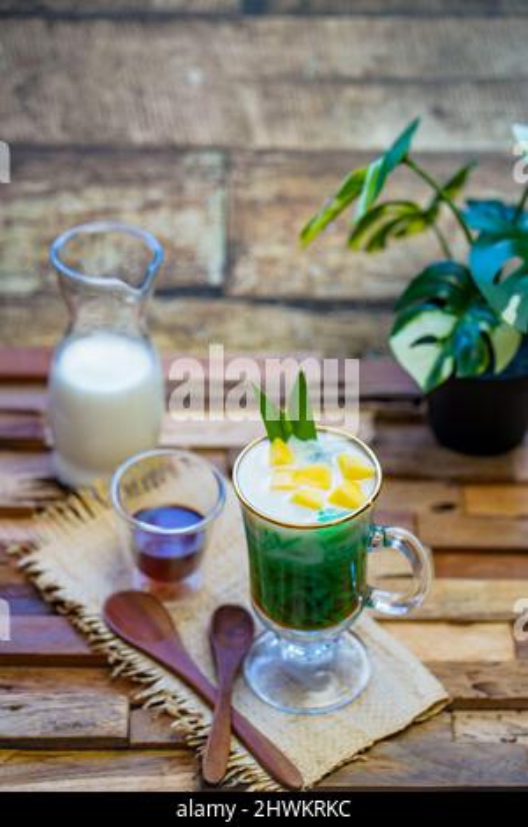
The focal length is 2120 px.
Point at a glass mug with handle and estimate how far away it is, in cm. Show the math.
Location: (317, 581)
Endpoints: (317, 711), (321, 426)
Apparent span = √((321 − 317)² + (711 − 426)²) = 285 px
Physical span ≈ 14.9 cm
Distance = focal length × physical span ÷ apparent span = 2120 × 14.9 ÷ 285 = 110.8 cm
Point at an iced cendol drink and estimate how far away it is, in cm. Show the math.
Location: (308, 526)
Endpoints: (307, 630), (308, 440)
Apparent span = √((308 − 307)² + (630 − 440)²) = 190 px
Physical span ≈ 9.8 cm
Distance = focal length × physical span ÷ apparent span = 2120 × 9.8 ÷ 190 = 109.3 cm
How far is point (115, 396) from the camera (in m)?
1.247
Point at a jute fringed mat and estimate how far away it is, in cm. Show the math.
Location: (108, 567)
Endpoints: (34, 528), (386, 736)
Apparent span = √((386 − 34)² + (736 − 528)²) = 409 px
Physical span ≈ 22.4 cm
Distance = focal length × physical span ÷ apparent span = 2120 × 22.4 ÷ 409 = 116.1 cm
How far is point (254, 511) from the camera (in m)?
1.075
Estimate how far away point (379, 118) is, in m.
1.659
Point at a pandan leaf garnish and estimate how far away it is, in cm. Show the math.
Location: (289, 414)
Endpoints: (298, 439), (300, 372)
Apparent span = √((300 − 298)² + (439 − 372)²) = 67 px
Physical span ≈ 3.5 cm
Distance = focal length × physical span ÷ apparent span = 2120 × 3.5 ÷ 67 = 110.7 cm
